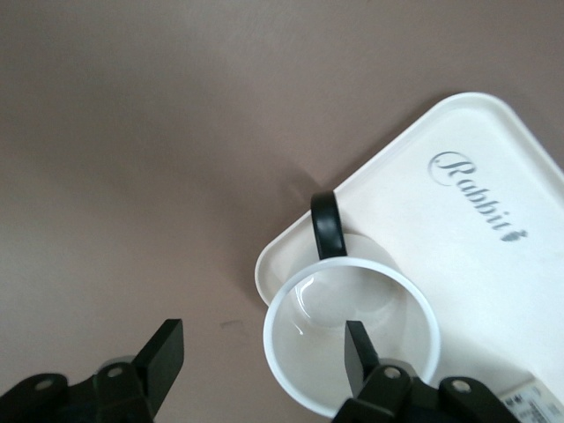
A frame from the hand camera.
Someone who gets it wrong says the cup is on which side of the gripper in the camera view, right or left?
left
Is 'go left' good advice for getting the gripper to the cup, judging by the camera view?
no
